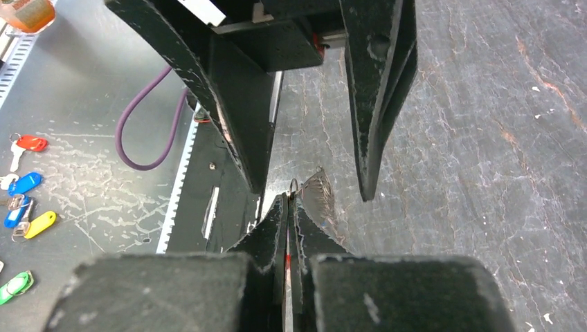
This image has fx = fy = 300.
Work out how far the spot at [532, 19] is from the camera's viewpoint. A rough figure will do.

around 0.48 meters

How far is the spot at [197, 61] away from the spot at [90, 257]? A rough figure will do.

around 0.39 meters

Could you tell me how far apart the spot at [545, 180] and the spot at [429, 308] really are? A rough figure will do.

around 0.49 meters

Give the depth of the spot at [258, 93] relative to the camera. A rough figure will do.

around 0.18 meters

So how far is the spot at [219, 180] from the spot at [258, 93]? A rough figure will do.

around 0.26 meters

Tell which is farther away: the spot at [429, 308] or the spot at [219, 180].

the spot at [219, 180]

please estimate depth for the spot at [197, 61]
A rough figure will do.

around 0.13 meters

